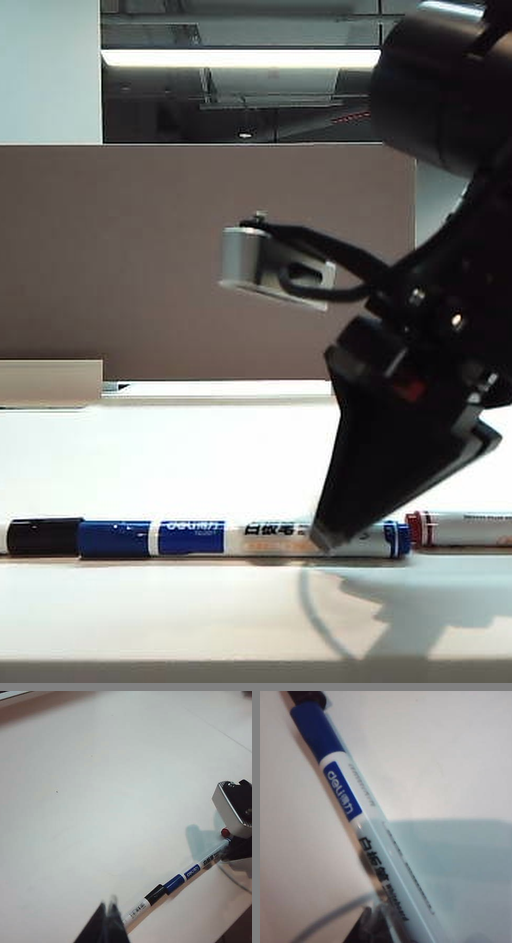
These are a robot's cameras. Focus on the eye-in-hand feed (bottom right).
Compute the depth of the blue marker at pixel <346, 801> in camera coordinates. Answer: 0.108 meters
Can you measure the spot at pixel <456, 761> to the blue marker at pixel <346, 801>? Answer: 0.057 meters
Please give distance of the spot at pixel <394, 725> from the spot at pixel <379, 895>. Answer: 0.086 meters
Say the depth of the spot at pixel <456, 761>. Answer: 0.117 meters
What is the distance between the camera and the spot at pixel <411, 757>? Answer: 0.121 meters
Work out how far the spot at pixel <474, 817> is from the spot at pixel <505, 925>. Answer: 0.050 meters
